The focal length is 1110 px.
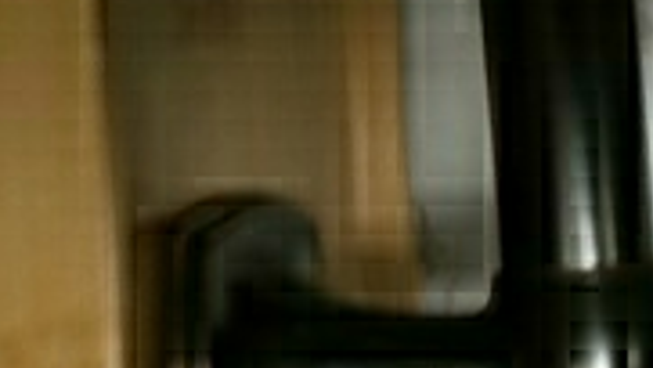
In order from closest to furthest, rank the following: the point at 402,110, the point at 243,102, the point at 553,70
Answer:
the point at 553,70, the point at 243,102, the point at 402,110

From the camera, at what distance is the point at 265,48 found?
17.4 centimetres

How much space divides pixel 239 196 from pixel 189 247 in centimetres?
2.2

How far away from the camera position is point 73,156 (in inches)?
4.61

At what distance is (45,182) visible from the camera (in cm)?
11.8

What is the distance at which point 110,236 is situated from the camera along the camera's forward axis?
0.383ft

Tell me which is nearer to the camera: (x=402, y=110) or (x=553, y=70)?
(x=553, y=70)

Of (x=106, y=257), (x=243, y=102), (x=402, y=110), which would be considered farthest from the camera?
(x=402, y=110)

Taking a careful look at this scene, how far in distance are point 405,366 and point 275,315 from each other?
0.018 meters

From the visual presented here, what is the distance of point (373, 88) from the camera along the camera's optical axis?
21.8cm

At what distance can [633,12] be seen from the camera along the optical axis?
0.144 metres

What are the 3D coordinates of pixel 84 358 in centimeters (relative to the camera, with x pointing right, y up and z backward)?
(-2.4, -1.7, -11.7)

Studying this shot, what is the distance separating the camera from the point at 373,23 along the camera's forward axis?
0.220 m

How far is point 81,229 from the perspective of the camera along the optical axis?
0.384 feet

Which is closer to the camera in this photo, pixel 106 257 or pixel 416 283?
pixel 106 257

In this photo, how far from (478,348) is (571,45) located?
0.041 metres

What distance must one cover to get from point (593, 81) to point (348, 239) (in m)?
0.071

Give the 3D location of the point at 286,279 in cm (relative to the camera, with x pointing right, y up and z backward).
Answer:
(-0.5, -1.3, -16.0)

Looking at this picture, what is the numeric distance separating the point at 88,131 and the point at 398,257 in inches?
4.61

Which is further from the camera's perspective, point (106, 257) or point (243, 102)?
point (243, 102)

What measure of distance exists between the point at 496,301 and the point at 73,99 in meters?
0.062

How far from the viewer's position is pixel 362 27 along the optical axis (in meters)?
0.215

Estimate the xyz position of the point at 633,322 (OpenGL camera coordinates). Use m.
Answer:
(0.039, -0.018, -0.138)
